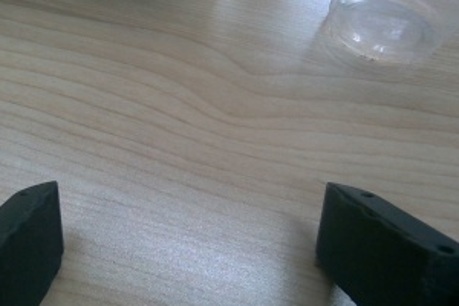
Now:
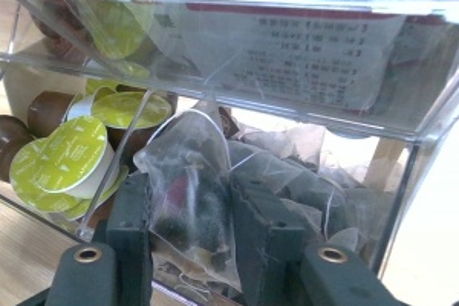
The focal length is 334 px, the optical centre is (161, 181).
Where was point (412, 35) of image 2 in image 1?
out of view
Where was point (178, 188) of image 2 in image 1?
out of view
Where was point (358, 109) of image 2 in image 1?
out of view
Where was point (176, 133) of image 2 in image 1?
out of view
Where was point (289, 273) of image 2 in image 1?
on the gripper
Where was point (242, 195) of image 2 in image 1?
on the gripper
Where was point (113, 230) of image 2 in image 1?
on the gripper
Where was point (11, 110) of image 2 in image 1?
out of view
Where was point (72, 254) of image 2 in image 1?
on the gripper
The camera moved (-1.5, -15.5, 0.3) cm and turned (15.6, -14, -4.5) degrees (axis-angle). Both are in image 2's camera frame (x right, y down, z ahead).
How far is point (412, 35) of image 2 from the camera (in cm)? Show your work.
In image 1: out of view, so can't triangulate
Depth by eye ≈ 8.3 cm
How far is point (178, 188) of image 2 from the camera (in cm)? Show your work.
In image 1: out of view, so can't triangulate
Depth by eye ≈ 8.7 cm
